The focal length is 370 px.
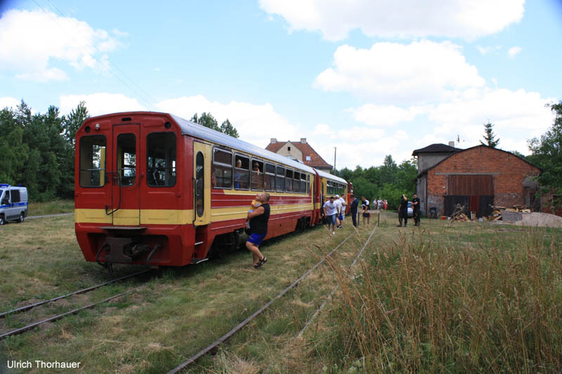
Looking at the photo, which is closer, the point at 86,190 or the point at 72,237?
the point at 86,190

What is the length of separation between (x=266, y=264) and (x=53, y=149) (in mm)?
55275

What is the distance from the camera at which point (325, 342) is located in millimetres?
3799

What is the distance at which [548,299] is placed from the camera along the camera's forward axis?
3.31 meters

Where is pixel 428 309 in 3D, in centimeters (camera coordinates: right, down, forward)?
(131, 109, 331)

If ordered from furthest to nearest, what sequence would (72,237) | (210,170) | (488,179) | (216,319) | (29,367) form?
(488,179) → (72,237) → (210,170) → (216,319) → (29,367)

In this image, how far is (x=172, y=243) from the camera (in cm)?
683

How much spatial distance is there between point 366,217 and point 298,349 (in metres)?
19.9

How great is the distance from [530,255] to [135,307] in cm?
513

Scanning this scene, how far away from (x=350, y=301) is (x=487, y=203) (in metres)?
29.5

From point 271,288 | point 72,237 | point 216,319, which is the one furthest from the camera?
point 72,237

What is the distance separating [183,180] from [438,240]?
444 centimetres

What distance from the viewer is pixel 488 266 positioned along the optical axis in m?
3.84

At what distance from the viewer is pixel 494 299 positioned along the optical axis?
340 centimetres

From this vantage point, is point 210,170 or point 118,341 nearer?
point 118,341

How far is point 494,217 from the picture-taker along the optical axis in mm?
27062

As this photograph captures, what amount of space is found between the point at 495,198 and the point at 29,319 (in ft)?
100

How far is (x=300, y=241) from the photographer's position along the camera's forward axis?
13531mm

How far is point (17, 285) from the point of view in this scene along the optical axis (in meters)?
6.58

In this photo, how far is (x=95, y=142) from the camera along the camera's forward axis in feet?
24.7

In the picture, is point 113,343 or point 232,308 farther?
point 232,308

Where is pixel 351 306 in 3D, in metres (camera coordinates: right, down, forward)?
(0.61, 1.04, 3.22)

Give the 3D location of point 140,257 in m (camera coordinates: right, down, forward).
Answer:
(-2.65, 1.34, 7.00)
